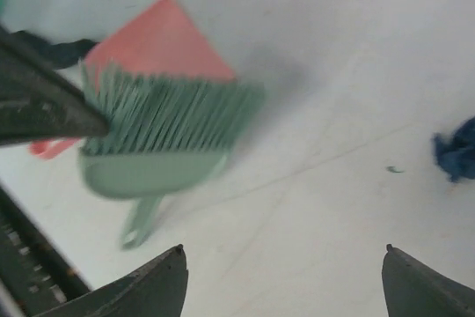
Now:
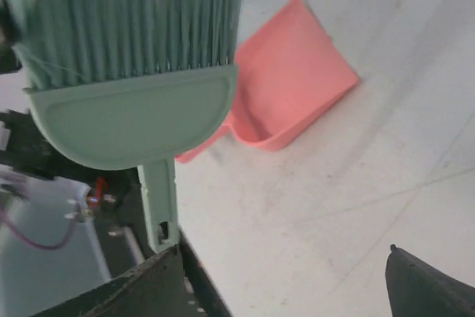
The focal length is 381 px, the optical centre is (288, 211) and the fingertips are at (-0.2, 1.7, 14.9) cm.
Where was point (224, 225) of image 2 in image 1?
[101, 224]
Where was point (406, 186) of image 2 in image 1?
[285, 173]
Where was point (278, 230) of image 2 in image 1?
[163, 223]
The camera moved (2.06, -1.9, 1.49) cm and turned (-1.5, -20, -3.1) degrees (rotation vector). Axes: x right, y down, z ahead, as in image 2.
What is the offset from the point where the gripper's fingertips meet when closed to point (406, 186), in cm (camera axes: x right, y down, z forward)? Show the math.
In image 1: (285, 173)
Lens distortion: small
Corrected for the turn = (285, 173) rotated by (1.5, 20, 3.1) degrees = (426, 164)
Disparity in y = 164 - 186 = -22 px
Pixels from centre = 164 - 211 = -47 px
Depth = (focal length * move down - pixels from centre * move ahead) / disparity = (381 * (-1.9) - (-47) * 1.49) / (-22) = (-723.9 - (-70.03)) / (-22) = -653.87 / (-22) = 29.7 cm
Right of the camera = (x - centre x) * depth / focal length = (406 - 288) * 29.7 / 381 = 9.2 cm
Down from the camera = (y - centre y) * depth / focal length = (186 - 211) * 29.7 / 381 = -1.9 cm
Offset = (right, down, depth) - fingertips = (9.2, -1.9, 29.7) - (-0.2, 1.7, 14.9) = (9.4, -3.6, 14.8) cm
Between the fingers? no
